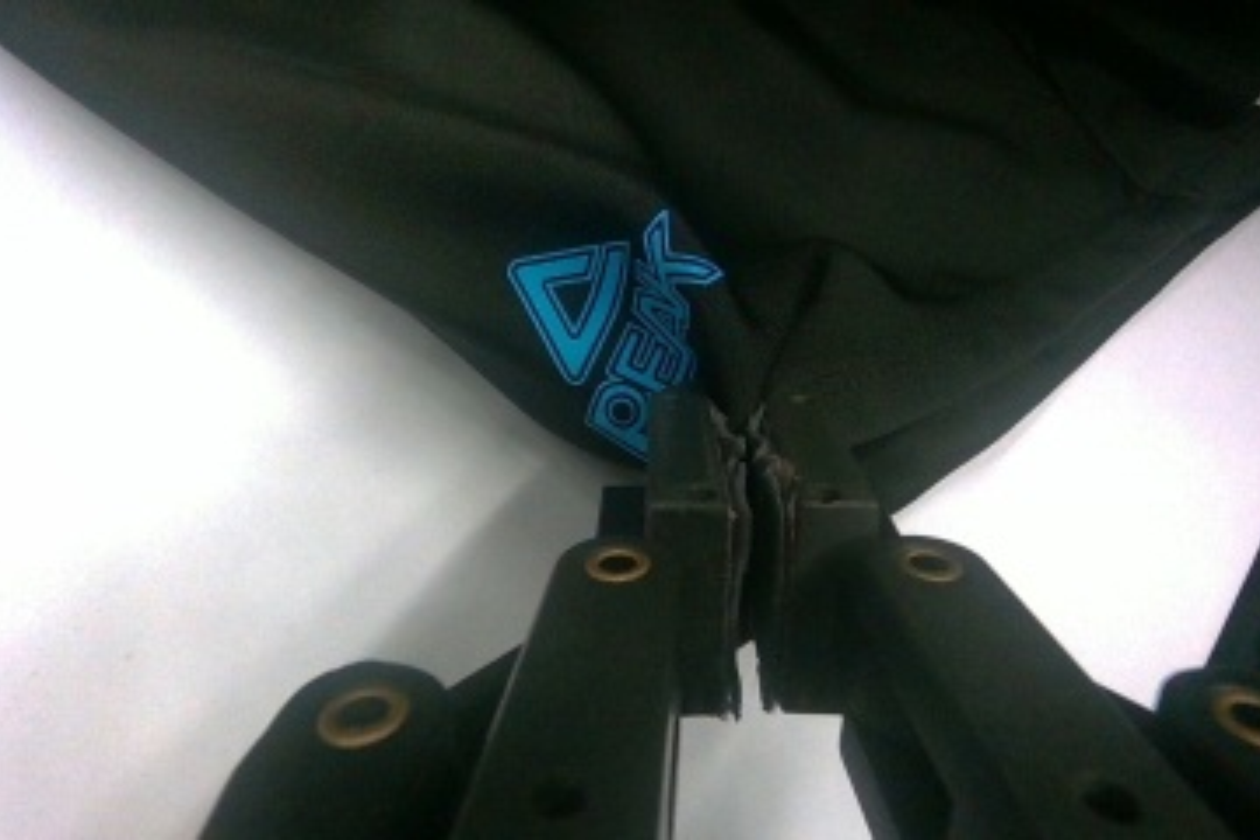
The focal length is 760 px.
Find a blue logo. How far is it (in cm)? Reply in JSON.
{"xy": [582, 285], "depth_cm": 12.0}
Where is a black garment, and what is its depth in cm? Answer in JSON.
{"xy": [950, 173], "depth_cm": 16.8}
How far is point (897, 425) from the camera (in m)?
0.130
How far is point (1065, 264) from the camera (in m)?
0.164
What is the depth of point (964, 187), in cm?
16.7
